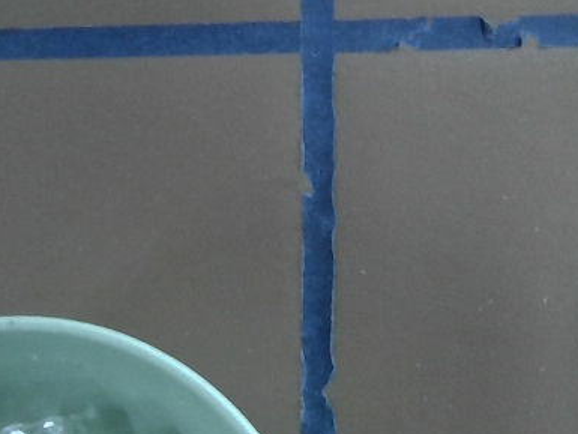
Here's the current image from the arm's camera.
Prompt: The surface at (200, 224) to the surface at (218, 239), how far?
Response: 0.7 cm

Prompt: Could you check if the surface at (416, 398) is closer to the camera than 8 cm?
(A) No
(B) Yes
Response: (A)

Prompt: Give the depth of the surface at (482, 395) relative to the camera.
(A) 12.9 cm
(B) 19.4 cm
Response: (B)

